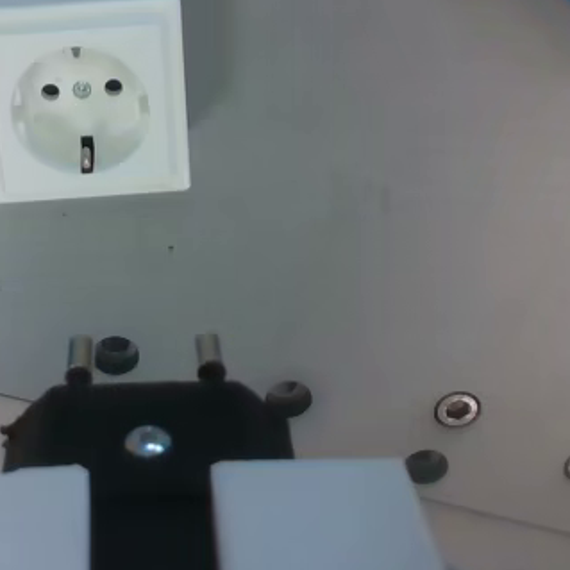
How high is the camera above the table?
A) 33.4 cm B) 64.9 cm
A
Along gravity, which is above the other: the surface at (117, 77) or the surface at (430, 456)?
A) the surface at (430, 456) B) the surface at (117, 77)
B
